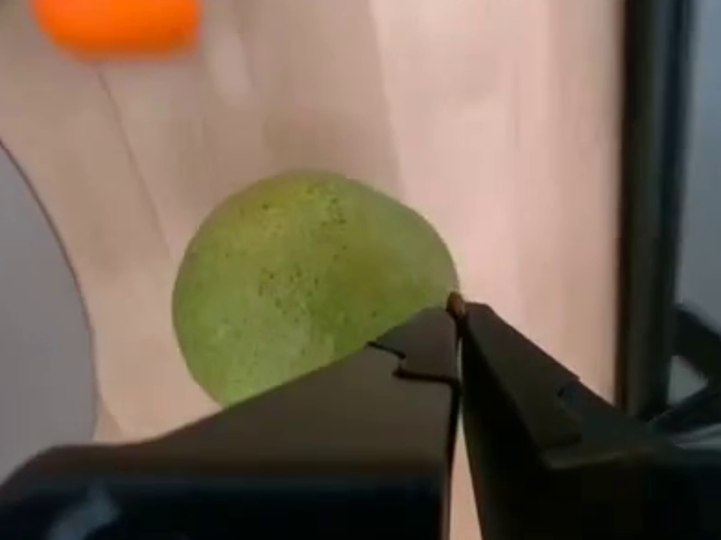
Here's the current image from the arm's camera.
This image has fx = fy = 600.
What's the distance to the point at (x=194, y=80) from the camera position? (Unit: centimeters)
~19.1 cm
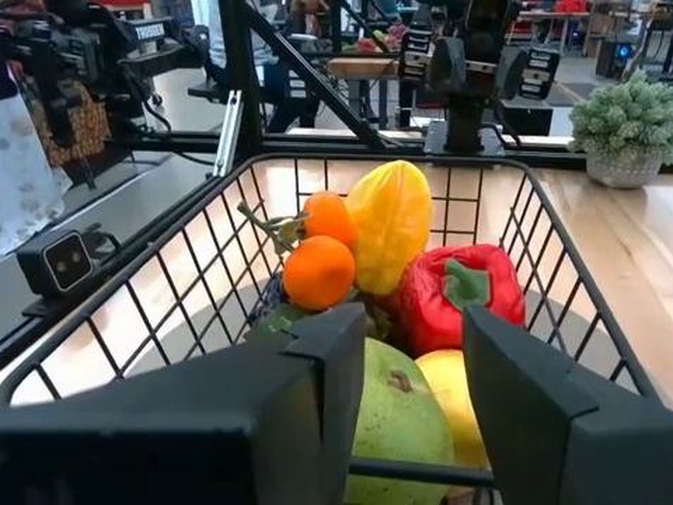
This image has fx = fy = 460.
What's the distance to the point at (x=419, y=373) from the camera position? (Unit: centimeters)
~20.8 cm
